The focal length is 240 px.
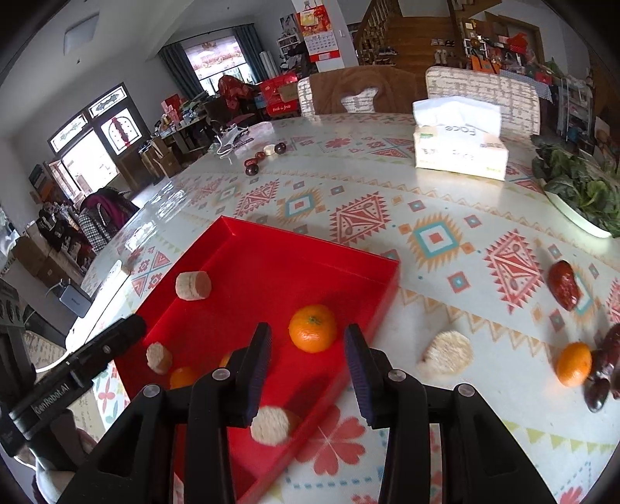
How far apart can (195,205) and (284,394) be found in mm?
422

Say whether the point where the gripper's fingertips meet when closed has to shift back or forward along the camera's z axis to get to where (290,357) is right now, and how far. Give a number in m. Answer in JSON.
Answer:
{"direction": "forward", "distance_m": 0.053}

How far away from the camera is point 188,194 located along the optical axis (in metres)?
0.509

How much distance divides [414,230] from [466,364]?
151 mm

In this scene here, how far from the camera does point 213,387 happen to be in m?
0.069

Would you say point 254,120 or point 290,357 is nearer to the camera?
point 290,357

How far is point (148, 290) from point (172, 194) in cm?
37.3

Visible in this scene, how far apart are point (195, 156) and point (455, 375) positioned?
4.394 meters

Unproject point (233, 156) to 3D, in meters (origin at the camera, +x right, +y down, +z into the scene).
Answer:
(-0.201, -0.304, 0.582)

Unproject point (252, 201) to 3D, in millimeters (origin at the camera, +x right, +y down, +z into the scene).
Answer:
(-89, -109, 371)

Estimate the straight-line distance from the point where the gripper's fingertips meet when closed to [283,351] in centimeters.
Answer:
6.9

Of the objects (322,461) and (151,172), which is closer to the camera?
(322,461)

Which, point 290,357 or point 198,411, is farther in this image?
point 290,357

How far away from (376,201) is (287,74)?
2.751 meters

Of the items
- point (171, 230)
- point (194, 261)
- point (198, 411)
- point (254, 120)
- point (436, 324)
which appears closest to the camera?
point (198, 411)

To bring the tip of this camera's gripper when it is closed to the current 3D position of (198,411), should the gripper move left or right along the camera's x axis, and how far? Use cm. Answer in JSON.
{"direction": "left", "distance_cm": 3.3}

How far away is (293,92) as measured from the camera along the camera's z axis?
2134mm

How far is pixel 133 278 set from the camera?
1.151ft

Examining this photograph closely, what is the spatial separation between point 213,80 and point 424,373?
6.571 metres

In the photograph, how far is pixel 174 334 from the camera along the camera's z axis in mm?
233

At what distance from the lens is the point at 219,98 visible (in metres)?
2.679

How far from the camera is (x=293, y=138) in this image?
0.530m

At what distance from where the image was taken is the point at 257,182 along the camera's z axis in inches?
16.16

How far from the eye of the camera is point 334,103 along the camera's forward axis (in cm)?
73.1

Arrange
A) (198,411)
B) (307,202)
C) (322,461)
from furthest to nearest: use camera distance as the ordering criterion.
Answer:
(307,202) → (322,461) → (198,411)

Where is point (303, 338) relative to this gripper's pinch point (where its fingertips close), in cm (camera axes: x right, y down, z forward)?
(-0.3, 1.4, 3.4)

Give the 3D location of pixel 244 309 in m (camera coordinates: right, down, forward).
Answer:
(-0.061, 0.042, 0.227)
